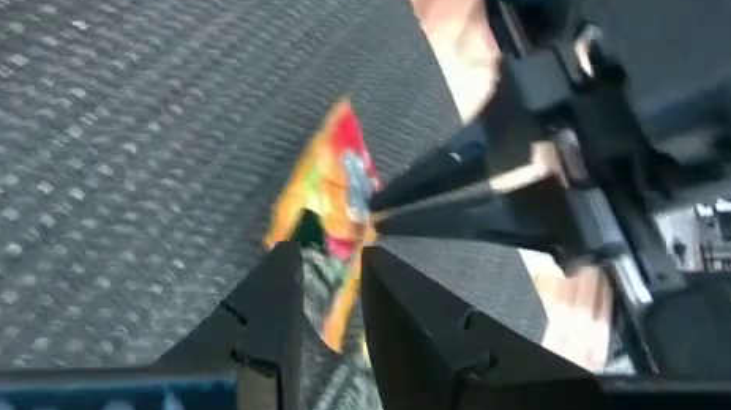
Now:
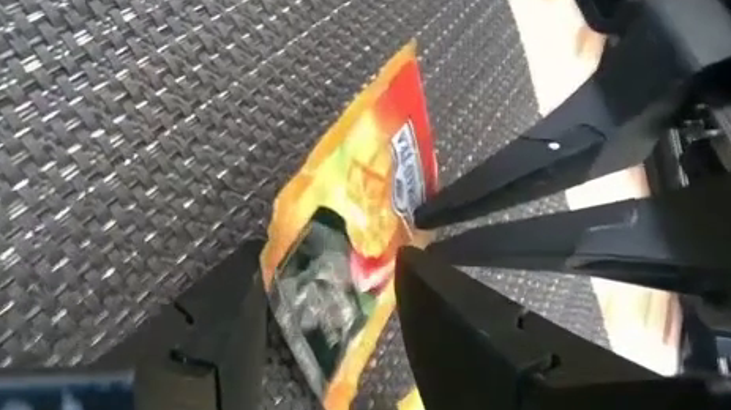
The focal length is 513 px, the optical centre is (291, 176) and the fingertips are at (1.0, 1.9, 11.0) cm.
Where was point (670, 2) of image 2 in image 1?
[523, 64]
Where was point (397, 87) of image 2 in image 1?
[341, 128]
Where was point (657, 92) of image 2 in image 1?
[517, 121]
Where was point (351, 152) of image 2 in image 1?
[318, 172]
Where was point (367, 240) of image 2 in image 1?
[336, 227]
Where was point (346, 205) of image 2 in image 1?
[320, 206]
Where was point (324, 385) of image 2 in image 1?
[322, 324]
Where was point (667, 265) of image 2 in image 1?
[518, 234]
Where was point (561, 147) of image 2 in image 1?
[459, 157]
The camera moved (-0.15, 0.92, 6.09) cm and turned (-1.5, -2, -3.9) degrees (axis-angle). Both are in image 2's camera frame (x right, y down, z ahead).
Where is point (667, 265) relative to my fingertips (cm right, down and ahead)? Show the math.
Same point in image 1: (518, 234)
Lens distortion: small
With the camera's turn undone = (518, 234) rotated by (1.5, 2, 3.9) degrees = (535, 237)
Parallax in x = 535 - 667 = -132 px
Pixels from centre = 535 - 291 = 244 px
Depth = (focal length · move right - pixels from centre · move ahead) / parallax = (513 · (-0.15) - 244 · 6.09) / (-132) = (-76.95 - 1485.96) / (-132) = -1562.91 / (-132) = 11.8 cm
Right of the camera = (x - centre x) · depth / focal length = (667 - 291) · 11.8 / 513 = 8.6 cm
Down from the camera = (y - centre y) · depth / focal length = (265 - 176) · 11.8 / 513 = 2.0 cm
Offset = (right, down, depth) - fingertips = (8.6, 2.0, 11.8) - (1.0, 1.9, 11.0) = (7.6, 0.1, 0.8) cm
Between the fingers? no
